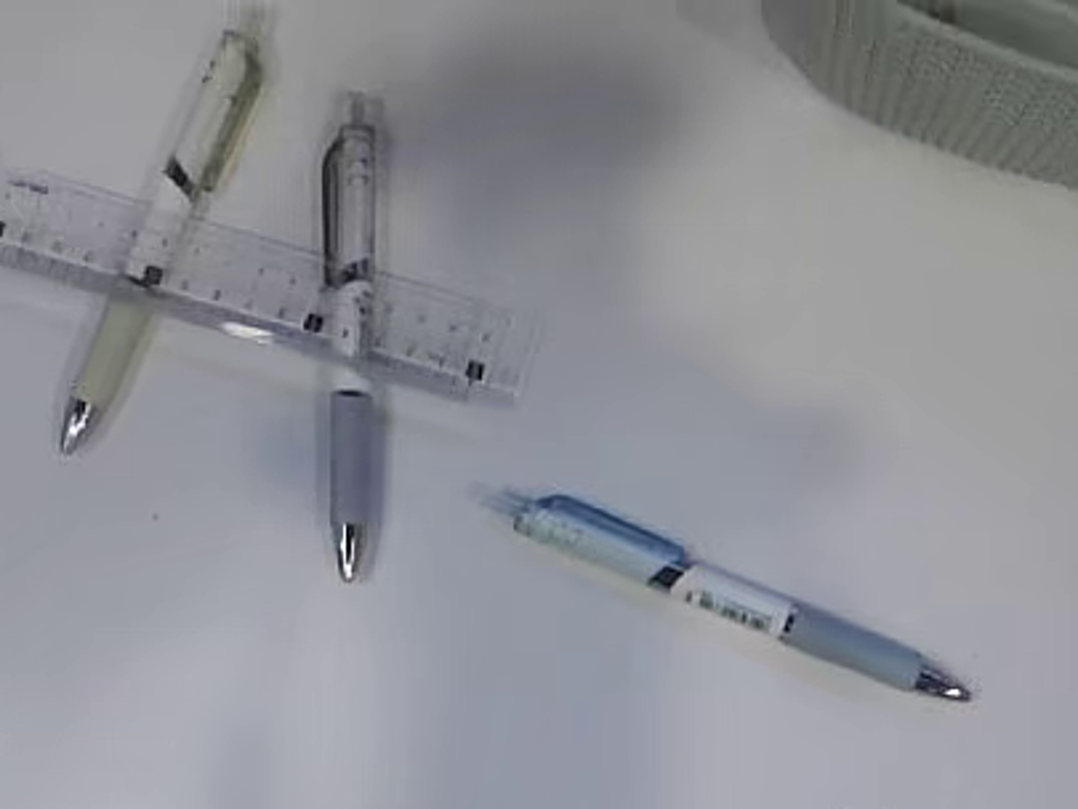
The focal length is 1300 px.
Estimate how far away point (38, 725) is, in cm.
38.0
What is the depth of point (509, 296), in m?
0.40
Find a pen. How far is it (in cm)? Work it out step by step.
Pixel: (560, 522)
Edges: (493, 493), (969, 692)
Size in the image = sqrt((969 - 493)^2 + (692 - 493)^2) = 516 px
Physical size ≈ 14.8 cm
Depth = focal length * physical size / size in the image = 1300 * 14.8 / 516 = 37.3 cm
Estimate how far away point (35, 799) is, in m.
0.38
